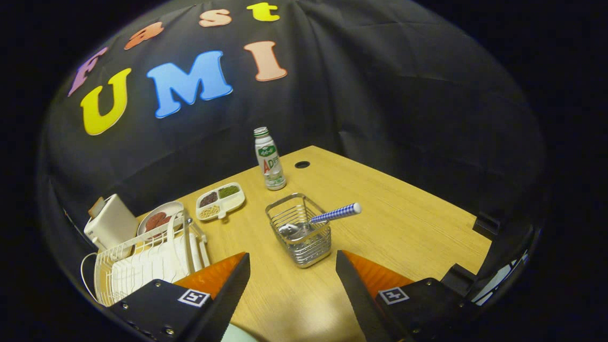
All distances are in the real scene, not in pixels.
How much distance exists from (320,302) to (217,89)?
0.876m

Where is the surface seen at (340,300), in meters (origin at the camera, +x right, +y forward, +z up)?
(0.057, 0.181, -0.210)

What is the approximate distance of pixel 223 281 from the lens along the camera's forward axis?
0.080 meters

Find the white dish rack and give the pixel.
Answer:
[145, 260]

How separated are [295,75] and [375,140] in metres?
0.562

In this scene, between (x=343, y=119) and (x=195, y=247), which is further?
(x=343, y=119)

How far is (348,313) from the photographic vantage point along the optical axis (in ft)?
0.508

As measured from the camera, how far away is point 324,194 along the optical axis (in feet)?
1.512

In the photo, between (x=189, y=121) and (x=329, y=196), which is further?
(x=189, y=121)

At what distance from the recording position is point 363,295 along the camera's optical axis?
71mm

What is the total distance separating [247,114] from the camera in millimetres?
749

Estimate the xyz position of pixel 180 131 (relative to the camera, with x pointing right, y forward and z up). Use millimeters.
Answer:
(-515, 594, 210)

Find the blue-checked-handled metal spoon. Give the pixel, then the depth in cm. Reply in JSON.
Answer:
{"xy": [339, 213], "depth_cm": 21.1}

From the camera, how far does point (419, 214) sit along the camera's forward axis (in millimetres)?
309

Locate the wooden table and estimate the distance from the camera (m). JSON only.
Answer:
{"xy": [402, 223], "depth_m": 0.303}

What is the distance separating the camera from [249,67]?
67.1cm

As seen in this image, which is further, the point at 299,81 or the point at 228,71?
the point at 299,81

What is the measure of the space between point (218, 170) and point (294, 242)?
26.11 inches

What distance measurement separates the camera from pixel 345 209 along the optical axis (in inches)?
8.08

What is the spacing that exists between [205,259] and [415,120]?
2.930ft
